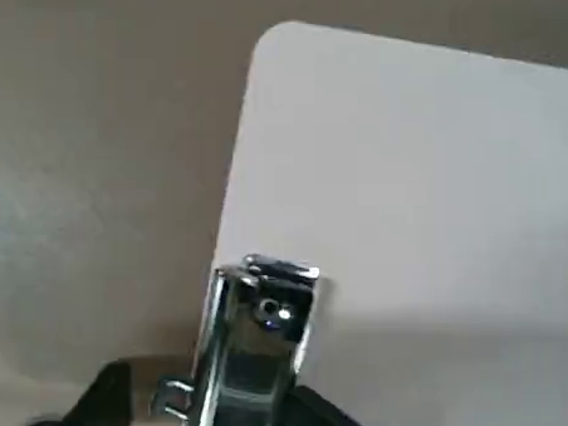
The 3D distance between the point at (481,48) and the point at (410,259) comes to 5.5 centimetres.
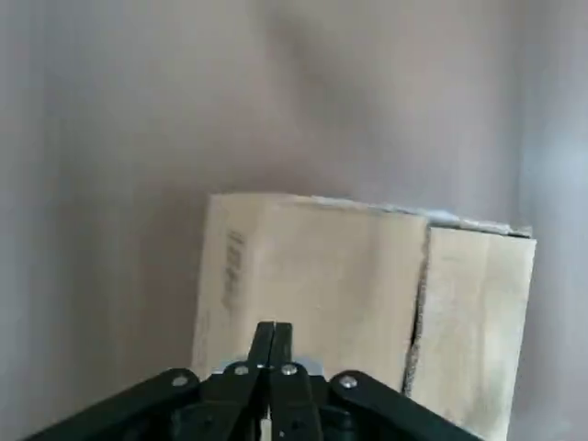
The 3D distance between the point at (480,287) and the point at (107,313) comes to 36.1 centimetres.
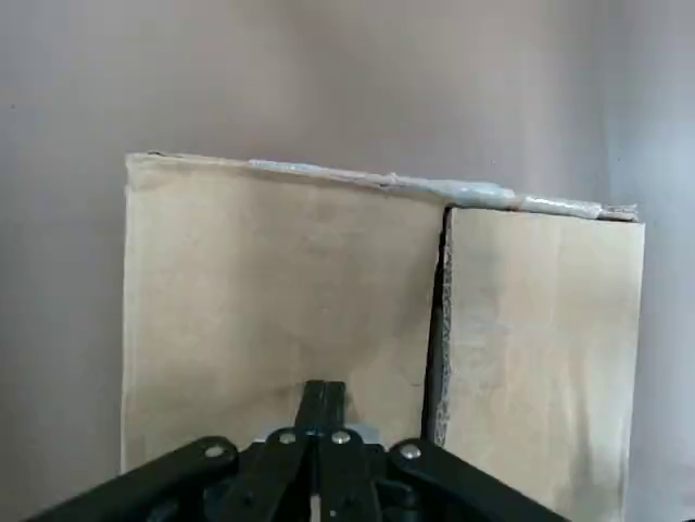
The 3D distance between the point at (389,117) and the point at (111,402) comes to 31.7 centimetres.
